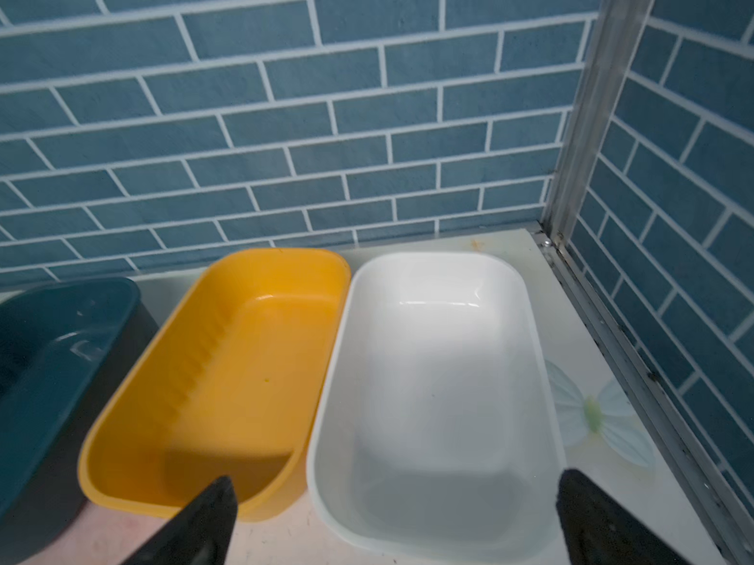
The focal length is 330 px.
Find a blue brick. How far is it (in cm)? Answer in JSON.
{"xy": [129, 45], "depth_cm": 32.0}
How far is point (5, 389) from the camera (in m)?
0.352
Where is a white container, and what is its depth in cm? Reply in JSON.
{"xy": [438, 455], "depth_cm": 27.7}
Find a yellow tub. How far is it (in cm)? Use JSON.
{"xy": [209, 411], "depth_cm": 31.0}
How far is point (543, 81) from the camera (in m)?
0.378
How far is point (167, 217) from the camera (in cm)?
45.0
